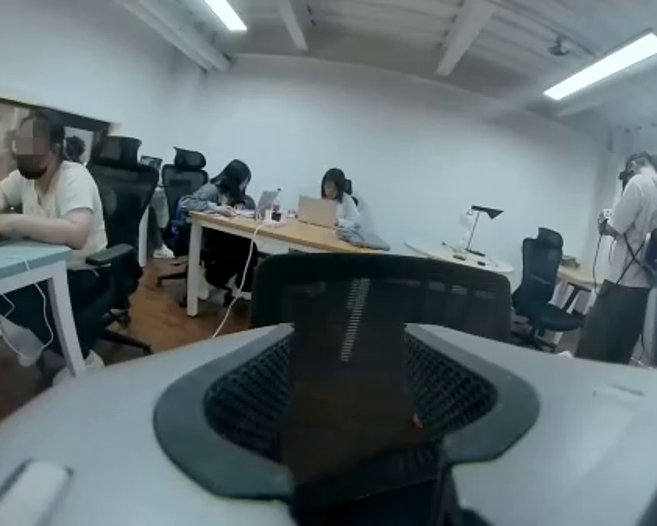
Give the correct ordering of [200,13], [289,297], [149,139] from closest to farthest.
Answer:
[289,297] < [200,13] < [149,139]

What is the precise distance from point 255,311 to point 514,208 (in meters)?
3.13

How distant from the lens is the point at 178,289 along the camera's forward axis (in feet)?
6.07

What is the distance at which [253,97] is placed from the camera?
2.36m

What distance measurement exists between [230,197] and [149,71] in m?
2.29

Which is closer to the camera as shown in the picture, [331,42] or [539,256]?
[539,256]

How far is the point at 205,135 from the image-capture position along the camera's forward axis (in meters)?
2.56

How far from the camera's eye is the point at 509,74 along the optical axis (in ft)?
5.72

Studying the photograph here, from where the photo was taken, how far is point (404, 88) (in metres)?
2.10

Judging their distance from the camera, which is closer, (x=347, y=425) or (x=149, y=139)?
(x=347, y=425)

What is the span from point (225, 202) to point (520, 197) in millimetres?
3169

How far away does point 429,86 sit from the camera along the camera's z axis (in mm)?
2048

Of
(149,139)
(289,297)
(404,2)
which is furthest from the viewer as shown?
(149,139)

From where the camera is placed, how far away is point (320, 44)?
197.7 centimetres

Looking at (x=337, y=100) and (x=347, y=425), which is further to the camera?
(x=337, y=100)

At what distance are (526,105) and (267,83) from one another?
10.501 ft

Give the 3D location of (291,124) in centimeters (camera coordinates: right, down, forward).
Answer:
(-45.7, -158.0, 239.4)

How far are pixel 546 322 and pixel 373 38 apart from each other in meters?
3.28

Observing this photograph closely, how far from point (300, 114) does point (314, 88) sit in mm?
364

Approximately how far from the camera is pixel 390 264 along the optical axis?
14.26 inches

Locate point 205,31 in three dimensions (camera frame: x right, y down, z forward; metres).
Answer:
(-1.694, -2.857, 1.955)

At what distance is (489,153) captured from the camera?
2.17 meters

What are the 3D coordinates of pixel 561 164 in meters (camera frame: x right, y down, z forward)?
(2.985, -1.114, 2.027)
